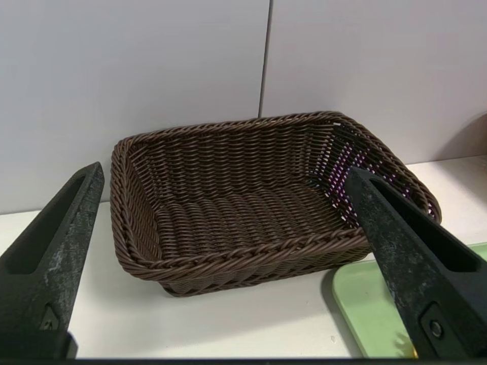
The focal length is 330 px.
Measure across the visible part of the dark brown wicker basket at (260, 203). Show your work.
Physical span ≈ 29.9 cm
Edges: (111, 223), (412, 173)
Span in pixels = √((412 - 111)² + (223 - 173)²) = 305 px
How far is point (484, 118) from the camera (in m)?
0.473
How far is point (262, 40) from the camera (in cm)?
34.8
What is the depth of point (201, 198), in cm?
43.9
